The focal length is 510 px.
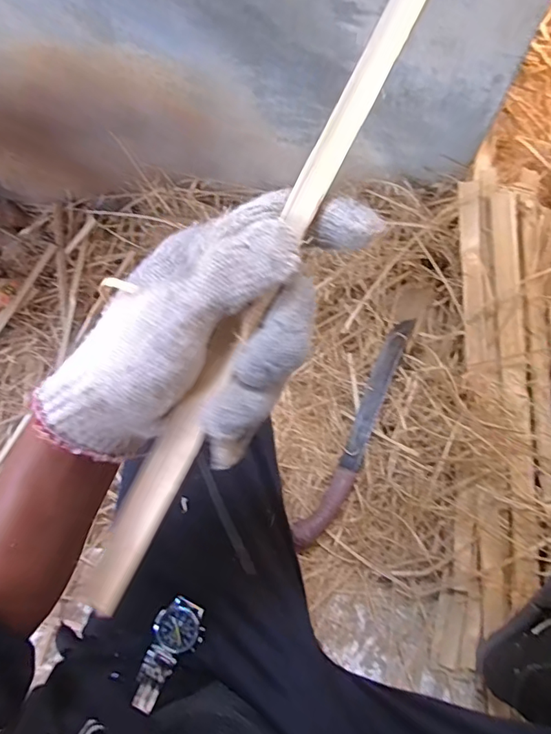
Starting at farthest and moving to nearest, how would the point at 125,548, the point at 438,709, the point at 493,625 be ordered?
the point at 493,625, the point at 438,709, the point at 125,548

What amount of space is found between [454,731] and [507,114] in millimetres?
1204

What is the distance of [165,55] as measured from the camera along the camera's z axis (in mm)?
767

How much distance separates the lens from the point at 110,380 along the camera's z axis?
0.683 ft

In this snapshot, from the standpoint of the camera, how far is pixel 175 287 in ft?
0.643

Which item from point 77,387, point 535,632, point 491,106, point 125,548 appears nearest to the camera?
point 77,387

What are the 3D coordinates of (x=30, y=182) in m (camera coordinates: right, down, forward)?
(-0.510, -0.385, 1.052)

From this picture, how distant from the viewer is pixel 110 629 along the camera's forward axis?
0.454 meters

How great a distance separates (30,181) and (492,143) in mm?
913

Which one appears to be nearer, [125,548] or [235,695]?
[125,548]

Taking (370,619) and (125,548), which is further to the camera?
(370,619)

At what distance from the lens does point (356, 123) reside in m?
0.198

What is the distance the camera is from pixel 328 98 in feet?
2.665

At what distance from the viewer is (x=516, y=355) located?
0.768m

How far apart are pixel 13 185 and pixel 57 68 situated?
34.3cm

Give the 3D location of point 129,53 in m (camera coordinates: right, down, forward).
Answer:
(-0.221, -0.477, 0.767)

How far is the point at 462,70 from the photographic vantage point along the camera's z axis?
30.05 inches

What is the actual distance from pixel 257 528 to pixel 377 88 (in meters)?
0.381

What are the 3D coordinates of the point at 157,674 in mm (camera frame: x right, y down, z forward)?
(-100, 262, 430)

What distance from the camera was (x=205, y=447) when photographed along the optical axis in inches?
9.12

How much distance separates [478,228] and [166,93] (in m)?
0.558

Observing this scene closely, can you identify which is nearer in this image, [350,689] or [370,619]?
[350,689]

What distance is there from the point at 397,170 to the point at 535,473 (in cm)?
57.7
